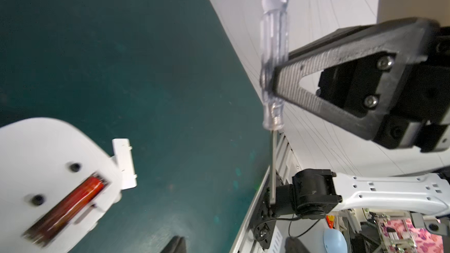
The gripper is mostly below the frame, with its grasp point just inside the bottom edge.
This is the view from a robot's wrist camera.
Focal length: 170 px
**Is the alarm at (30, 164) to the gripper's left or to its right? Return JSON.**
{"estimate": "left"}

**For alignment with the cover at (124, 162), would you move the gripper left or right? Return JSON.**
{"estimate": "left"}

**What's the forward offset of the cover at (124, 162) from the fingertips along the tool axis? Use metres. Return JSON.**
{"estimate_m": 0.113}

